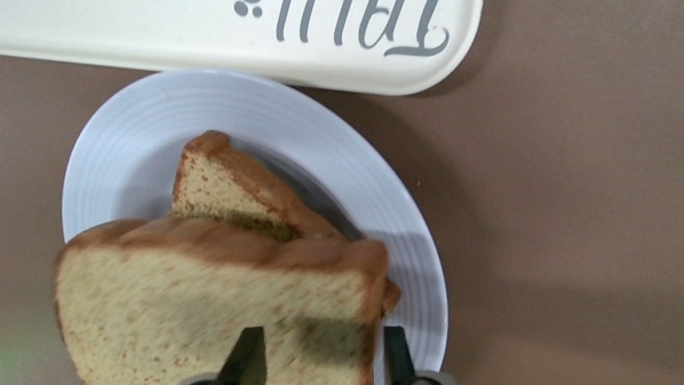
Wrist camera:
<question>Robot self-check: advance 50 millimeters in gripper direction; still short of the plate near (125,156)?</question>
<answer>Yes</answer>
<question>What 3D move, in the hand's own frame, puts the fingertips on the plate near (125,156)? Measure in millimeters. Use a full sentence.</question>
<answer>Using the gripper's own axes, the move from the fingertips to the plate near (125,156) is 104 millimeters to the left, 67 millimeters up and 70 millimeters forward.</answer>
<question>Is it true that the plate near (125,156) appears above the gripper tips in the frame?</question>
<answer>Yes.</answer>
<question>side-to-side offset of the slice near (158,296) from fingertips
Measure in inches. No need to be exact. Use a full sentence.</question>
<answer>Compared with the fingertips, the slice near (158,296) sits off to the side by 3 inches to the left.</answer>
